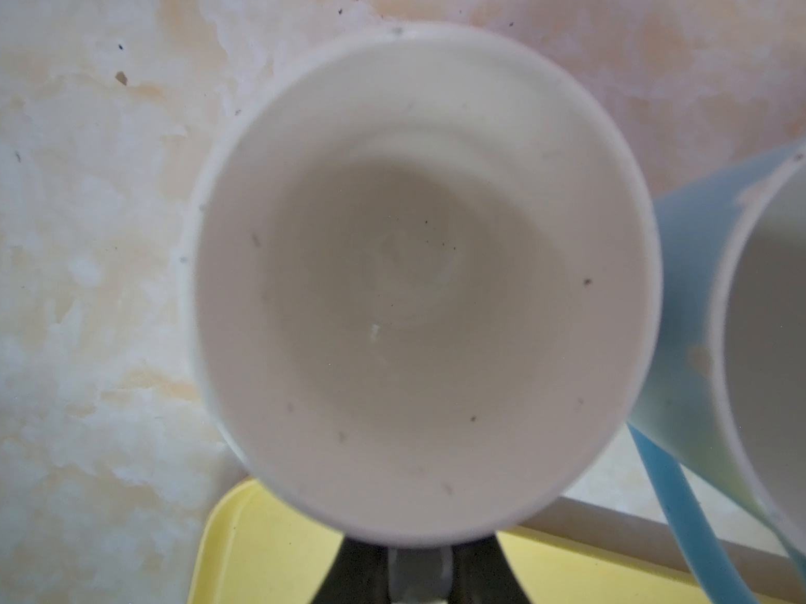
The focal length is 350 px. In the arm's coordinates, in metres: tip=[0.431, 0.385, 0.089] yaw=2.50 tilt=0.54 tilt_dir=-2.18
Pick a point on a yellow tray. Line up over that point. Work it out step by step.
Yellow tray: at (264, 551)
Where the gripper would land: (422, 480)
Offset right in the image ≈ -0.074 m
Offset up in the image ≈ -0.061 m
Image right, in the arm's axes = (cos(yaw), sin(yaw)) = (cos(2.50), sin(2.50)) = (-0.801, 0.598)
Image up, in the arm's axes = (-sin(yaw), cos(yaw)) = (-0.598, -0.801)
Move = offset right × image right + offset up × image up = -0.074 × (-0.801, 0.598) + (-0.061) × (-0.598, -0.801) = (0.096, 0.005) m
Target = tip + move = (0.431, 0.385) + (0.096, 0.005) = (0.527, 0.390) m
Distance to move = √(0.096² + 0.005²) = 0.096 m
Already lined up (within 0.02 m)? 0.096 ≥ 0.02, so no
